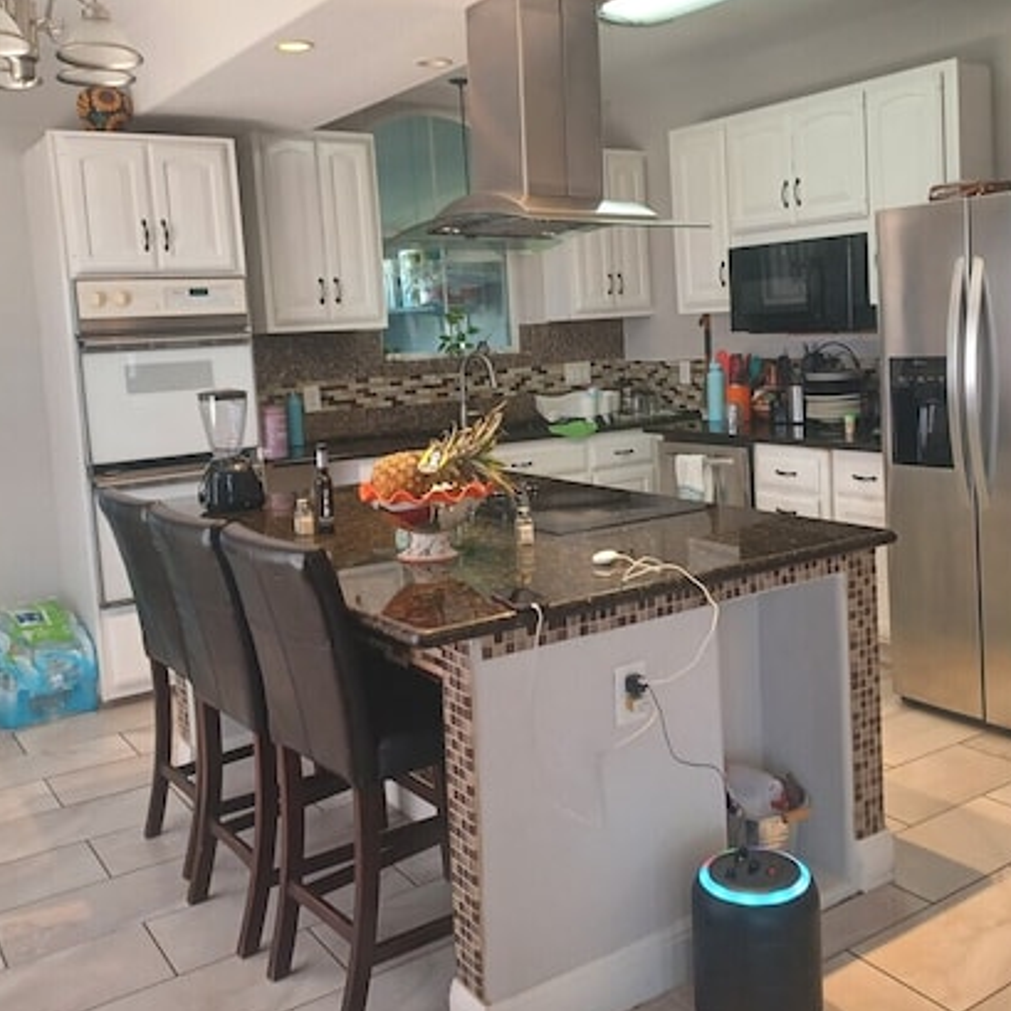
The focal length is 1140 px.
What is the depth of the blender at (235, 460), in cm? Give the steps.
Opposite edges: (230, 388), (231, 513)
Actual span: about 39.4 cm
Apparent span = sqrt((231 - 230)^2 + (513 - 388)^2) = 125 px
Depth = focal length * actual span / apparent span = 1140 * 39.4 / 125 = 359.3 cm
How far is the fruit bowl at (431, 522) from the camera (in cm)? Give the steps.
Opposite edges: (358, 495), (489, 492)
Actual span: about 30.6 cm
Apparent span = sqrt((489 - 358)^2 + (495 - 492)^2) = 131 px
Depth = focal length * actual span / apparent span = 1140 * 30.6 / 131 = 266.3 cm
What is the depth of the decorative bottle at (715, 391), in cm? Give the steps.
Opposite edges: (715, 358), (716, 432)
Actual span: about 34.9 cm
Apparent span = sqrt((716 - 715)^2 + (432 - 358)^2) = 74 px
Depth = focal length * actual span / apparent span = 1140 * 34.9 / 74 = 537.6 cm
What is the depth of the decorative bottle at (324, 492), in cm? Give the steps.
Opposite edges: (321, 443), (326, 531)
Actual span: about 25.1 cm
Apparent span = sqrt((326 - 321)^2 + (531 - 443)^2) = 88 px
Depth = focal length * actual span / apparent span = 1140 * 25.1 / 88 = 325.2 cm
